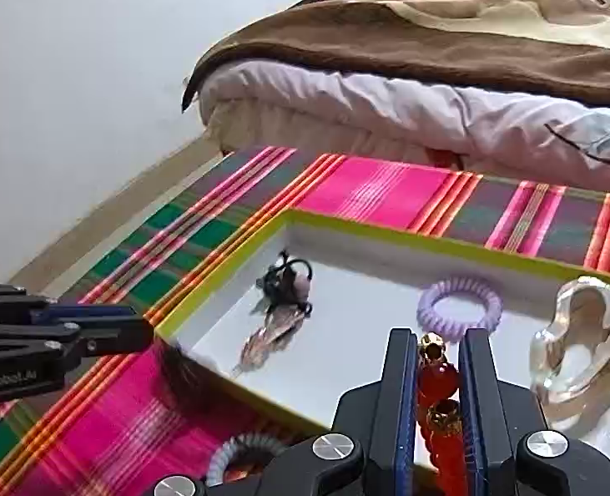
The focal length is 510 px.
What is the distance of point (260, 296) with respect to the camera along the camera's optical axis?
0.377 m

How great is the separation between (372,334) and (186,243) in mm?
211

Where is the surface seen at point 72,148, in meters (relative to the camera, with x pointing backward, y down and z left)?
(-1.399, -0.275, 0.707)

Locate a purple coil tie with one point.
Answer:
(460, 304)

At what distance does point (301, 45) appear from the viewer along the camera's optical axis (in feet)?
2.915

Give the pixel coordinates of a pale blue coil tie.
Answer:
(239, 450)

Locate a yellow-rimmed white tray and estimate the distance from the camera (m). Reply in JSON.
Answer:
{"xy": [412, 250], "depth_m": 0.349}

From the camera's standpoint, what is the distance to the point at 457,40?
2.866ft

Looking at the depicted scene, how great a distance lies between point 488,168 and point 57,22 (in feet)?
4.060

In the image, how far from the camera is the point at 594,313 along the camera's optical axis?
0.251m

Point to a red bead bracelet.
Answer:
[447,425]

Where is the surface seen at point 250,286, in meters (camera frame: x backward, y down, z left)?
(-0.388, 0.029, 0.042)

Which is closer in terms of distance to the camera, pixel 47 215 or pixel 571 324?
pixel 571 324

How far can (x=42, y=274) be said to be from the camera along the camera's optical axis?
1.384 metres

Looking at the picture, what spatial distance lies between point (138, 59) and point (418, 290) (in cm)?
143.4

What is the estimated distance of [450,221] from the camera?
39.9cm

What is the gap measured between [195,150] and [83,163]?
43.1 centimetres

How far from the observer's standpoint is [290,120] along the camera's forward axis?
2.868ft

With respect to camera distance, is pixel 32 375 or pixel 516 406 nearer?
pixel 516 406

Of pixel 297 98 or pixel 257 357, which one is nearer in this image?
pixel 257 357

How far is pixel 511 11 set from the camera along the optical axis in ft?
3.054
